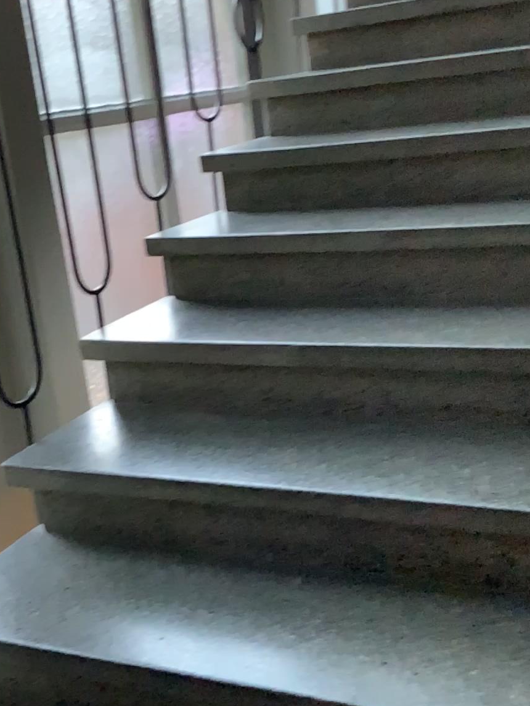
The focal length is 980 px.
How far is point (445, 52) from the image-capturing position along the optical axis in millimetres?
2722

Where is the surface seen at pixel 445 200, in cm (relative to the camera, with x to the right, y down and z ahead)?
(40, -34, 217)

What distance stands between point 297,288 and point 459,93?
2.47ft

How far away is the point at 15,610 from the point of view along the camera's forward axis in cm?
164

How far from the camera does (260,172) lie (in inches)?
97.0

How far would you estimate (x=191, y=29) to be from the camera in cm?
253

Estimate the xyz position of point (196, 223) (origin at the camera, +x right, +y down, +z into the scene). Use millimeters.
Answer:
(-179, -336, 2529)

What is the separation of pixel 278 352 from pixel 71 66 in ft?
2.85

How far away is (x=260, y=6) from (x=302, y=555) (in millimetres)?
1769

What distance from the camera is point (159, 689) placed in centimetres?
148

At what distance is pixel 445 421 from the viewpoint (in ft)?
5.93

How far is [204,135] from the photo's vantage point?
9.88 ft

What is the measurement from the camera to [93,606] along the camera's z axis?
1.62 metres

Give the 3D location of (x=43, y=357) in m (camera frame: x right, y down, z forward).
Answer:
(-0.55, 0.01, 2.41)

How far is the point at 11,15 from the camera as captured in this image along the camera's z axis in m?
2.20

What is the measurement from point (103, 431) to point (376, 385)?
552 millimetres
